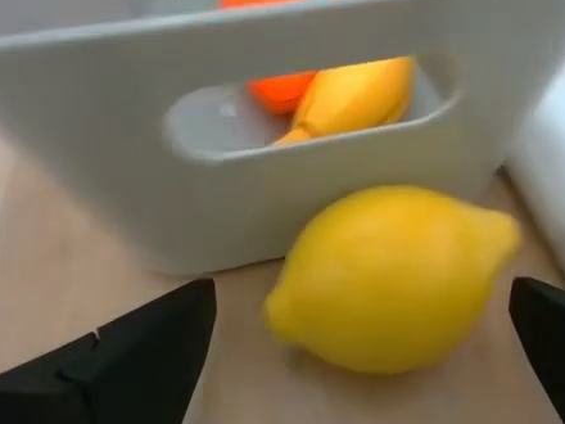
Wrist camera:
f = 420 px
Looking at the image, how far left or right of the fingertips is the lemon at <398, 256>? right 0.4 centimeters
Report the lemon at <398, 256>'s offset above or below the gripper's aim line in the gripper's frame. up 2.1 centimeters
